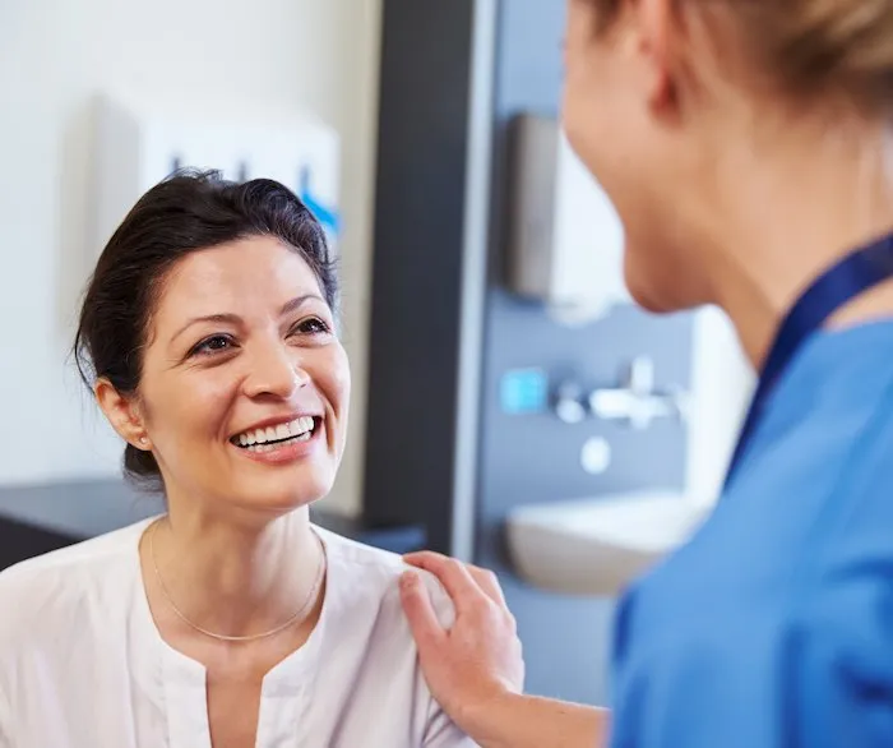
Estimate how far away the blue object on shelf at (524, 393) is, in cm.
334.4
